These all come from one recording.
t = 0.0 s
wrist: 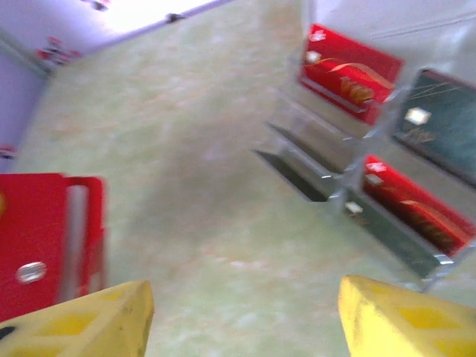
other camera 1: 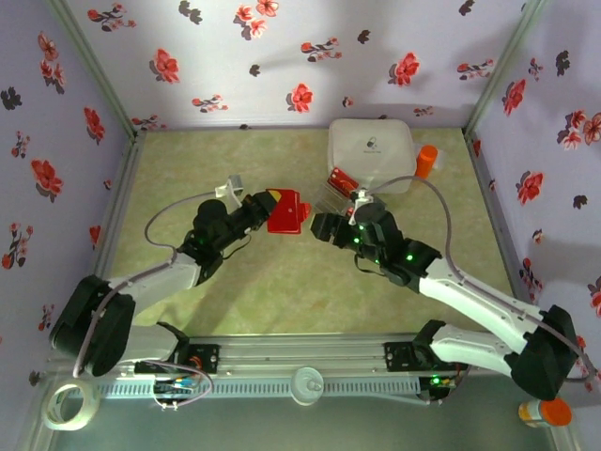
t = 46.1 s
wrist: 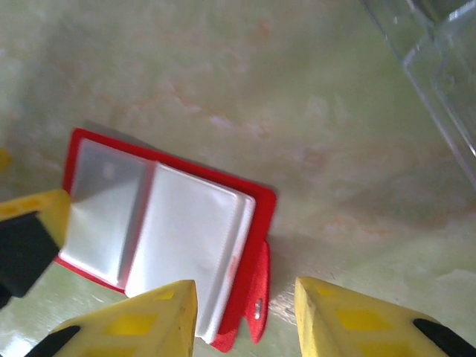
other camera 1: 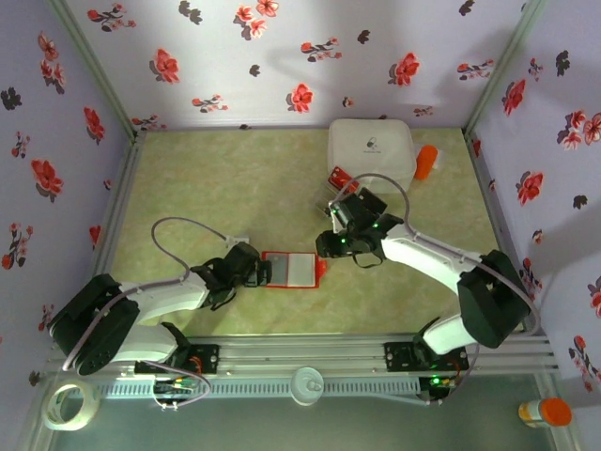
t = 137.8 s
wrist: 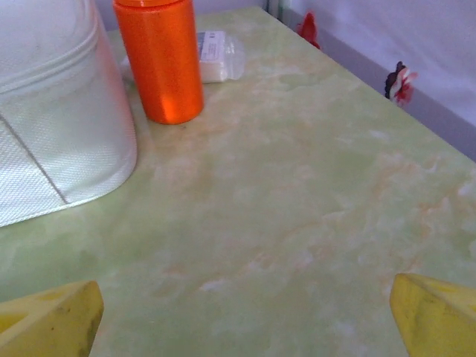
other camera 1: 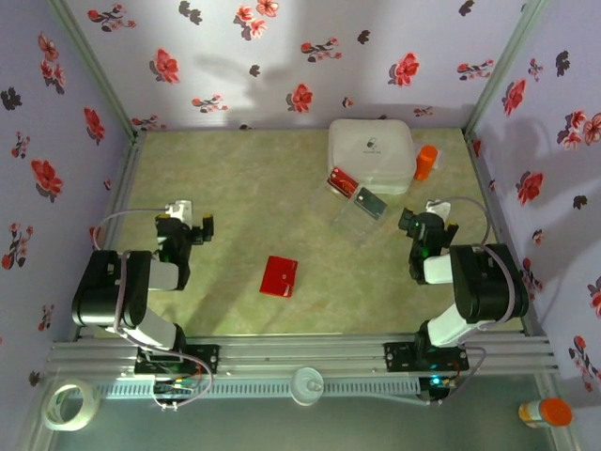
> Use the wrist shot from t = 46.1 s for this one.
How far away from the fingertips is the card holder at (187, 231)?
roughly 10.3 cm
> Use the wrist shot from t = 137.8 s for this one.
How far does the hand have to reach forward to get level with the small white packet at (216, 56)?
About 23.1 cm.
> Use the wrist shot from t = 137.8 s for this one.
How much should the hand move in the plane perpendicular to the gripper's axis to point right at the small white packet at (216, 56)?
2.4 cm left and 6.3 cm up should do it.
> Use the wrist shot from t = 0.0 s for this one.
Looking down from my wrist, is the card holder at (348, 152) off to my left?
No
